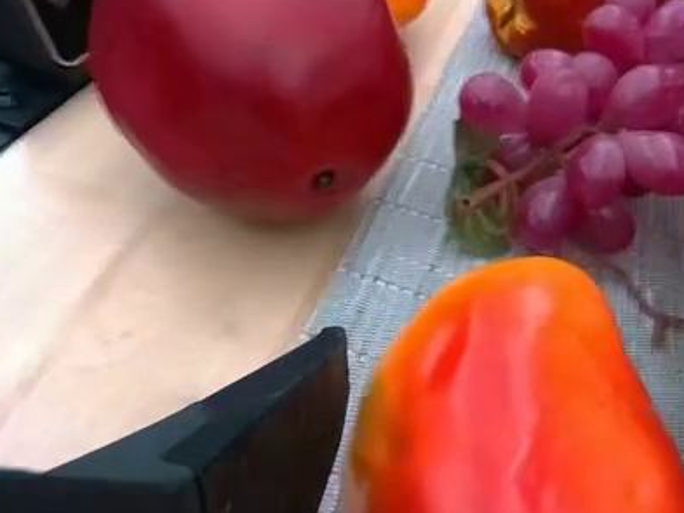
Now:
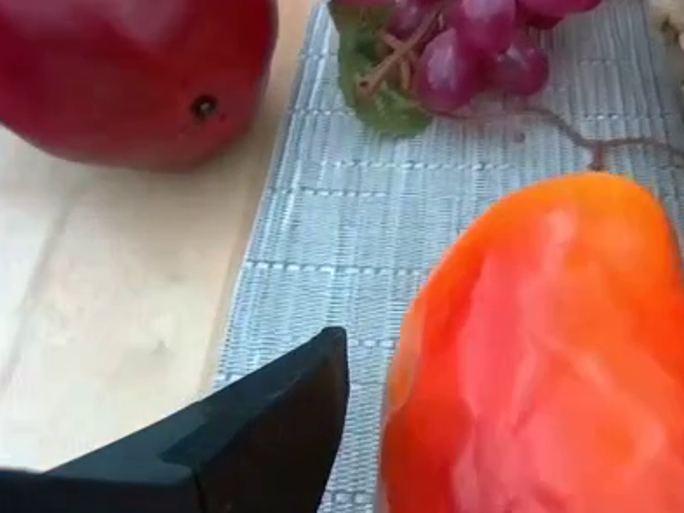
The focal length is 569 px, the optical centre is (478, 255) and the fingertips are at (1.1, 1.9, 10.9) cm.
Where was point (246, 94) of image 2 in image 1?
[359, 180]
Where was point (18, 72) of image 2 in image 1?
[182, 104]
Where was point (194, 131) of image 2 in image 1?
[303, 197]
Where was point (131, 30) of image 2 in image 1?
[292, 101]
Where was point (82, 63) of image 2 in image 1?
[242, 115]
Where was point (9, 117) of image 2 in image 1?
[148, 138]
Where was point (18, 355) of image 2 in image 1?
[49, 365]
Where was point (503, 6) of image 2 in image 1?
[615, 172]
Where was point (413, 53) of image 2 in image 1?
[516, 186]
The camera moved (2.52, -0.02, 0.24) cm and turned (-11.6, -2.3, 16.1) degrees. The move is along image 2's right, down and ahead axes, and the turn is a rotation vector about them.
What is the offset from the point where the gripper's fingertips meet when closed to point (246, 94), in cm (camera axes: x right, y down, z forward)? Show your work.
Same point in image 1: (359, 180)
Lens distortion: small
Corrected for the turn = (359, 180) rotated by (11.6, 2.3, -16.1) degrees = (345, 96)
Disparity in x = 345 - 246 = 99 px
Pixels from centre = 345 - 478 = -133 px
Depth = (focal length * move right - pixels from centre * move ahead) / disparity = (569 * 2.52 - (-133) * 0.24) / 99 = (1433.88 - (-31.92)) / 99 = 1465.8 / 99 = 14.8 cm
Right of the camera = (x - centre x) * depth / focal length = (246 - 478) * 14.8 / 569 = -6.0 cm
Down from the camera = (y - centre y) * depth / focal length = (94 - 255) * 14.8 / 569 = -4.2 cm
Offset = (right, down, depth) - fingertips = (-6.0, -4.2, 14.8) - (1.1, 1.9, 10.9) = (-7.1, -6.1, 3.9) cm
Is that point where the fingertips would close? no
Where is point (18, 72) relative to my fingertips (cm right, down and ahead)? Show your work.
Same point in image 1: (182, 104)
Lens distortion: small
Corrected for the turn = (182, 104) rotated by (11.6, 2.3, -16.1) degrees = (146, 70)
Disparity in x = 146 - 18 = 128 px
Pixels from centre = 146 - 478 = -332 px
Depth = (focal length * move right - pixels from centre * move ahead) / disparity = (569 * 2.52 - (-332) * 0.24) / 128 = (1433.88 - (-79.68)) / 128 = 1513.56 / 128 = 11.8 cm
Right of the camera ~ -9.7 cm
Down from the camera ~ -3.9 cm
Offset = (right, down, depth) - fingertips = (-9.7, -3.9, 11.8) - (1.1, 1.9, 10.9) = (-10.8, -5.8, 0.9) cm
Is that point where the fingertips would close? no
